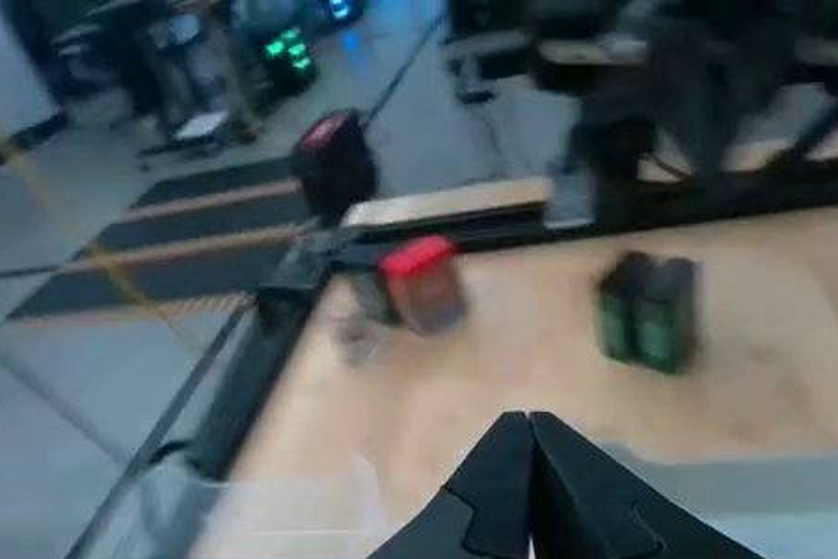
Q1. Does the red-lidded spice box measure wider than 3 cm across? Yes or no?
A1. Yes.

